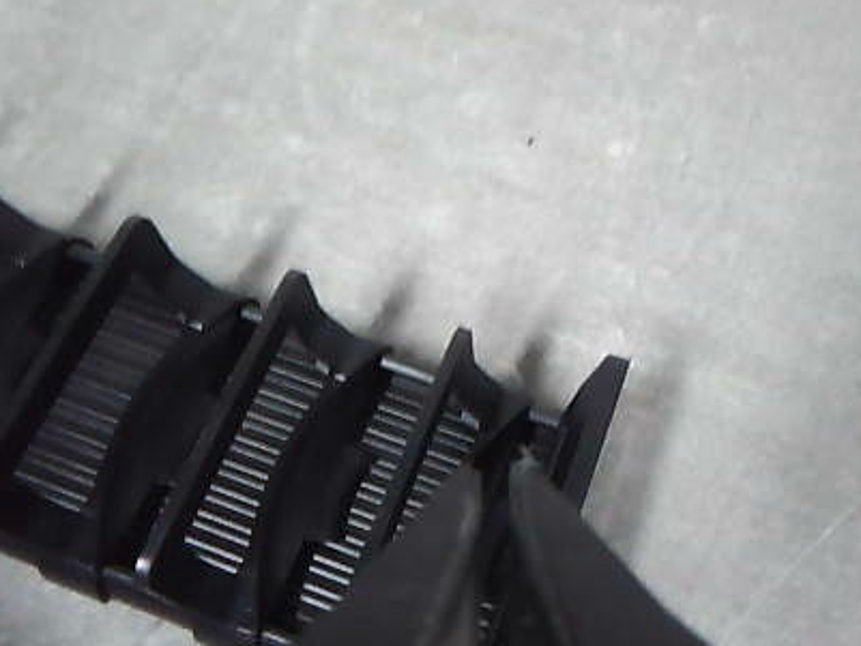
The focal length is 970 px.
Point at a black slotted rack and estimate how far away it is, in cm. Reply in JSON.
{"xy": [196, 451], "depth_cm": 29.0}
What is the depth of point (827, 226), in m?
0.415
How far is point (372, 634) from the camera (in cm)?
8.1
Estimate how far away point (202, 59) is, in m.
0.449
